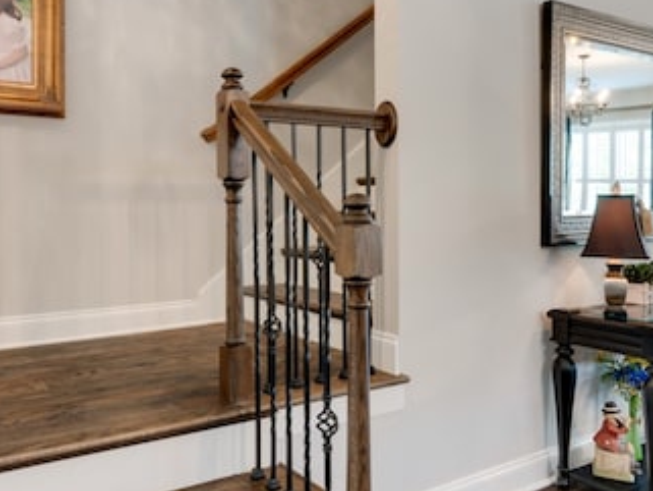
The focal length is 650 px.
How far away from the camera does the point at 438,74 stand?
2.44m

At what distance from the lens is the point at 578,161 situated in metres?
2.93

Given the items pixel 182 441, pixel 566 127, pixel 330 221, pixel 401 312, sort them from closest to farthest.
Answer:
pixel 330 221 → pixel 182 441 → pixel 401 312 → pixel 566 127

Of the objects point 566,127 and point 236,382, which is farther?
point 566,127

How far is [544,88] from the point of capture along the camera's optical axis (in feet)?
9.16

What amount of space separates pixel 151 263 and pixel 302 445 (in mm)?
1305

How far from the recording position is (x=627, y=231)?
2.62m

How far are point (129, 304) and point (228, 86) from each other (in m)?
1.45

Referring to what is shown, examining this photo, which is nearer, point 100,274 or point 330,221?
point 330,221

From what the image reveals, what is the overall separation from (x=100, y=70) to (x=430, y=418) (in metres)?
2.05

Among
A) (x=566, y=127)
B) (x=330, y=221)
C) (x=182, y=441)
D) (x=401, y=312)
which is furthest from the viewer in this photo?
(x=566, y=127)

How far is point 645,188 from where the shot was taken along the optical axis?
3293mm

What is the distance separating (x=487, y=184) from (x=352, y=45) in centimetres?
138

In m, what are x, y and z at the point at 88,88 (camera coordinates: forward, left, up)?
(2.85, 1.08, 0.71)

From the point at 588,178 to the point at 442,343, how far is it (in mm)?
1088

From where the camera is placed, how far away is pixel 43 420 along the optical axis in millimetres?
1848

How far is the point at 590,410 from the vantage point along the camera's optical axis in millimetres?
3137

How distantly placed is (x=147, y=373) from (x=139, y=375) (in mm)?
34

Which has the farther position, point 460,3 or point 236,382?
point 460,3

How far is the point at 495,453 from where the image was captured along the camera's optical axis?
2732 millimetres

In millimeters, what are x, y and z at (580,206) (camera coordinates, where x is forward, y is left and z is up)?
(2964, -1105, 176)

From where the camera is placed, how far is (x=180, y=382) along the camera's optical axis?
2249 millimetres

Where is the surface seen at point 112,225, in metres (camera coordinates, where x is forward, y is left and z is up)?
(2.95, 0.99, 0.10)
